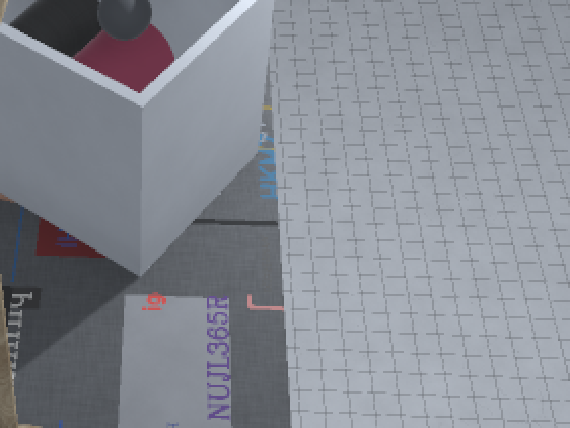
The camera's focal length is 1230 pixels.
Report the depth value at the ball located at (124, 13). 110.8 centimetres.
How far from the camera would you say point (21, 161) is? 113.2 centimetres.
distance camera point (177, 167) 109.6 centimetres.
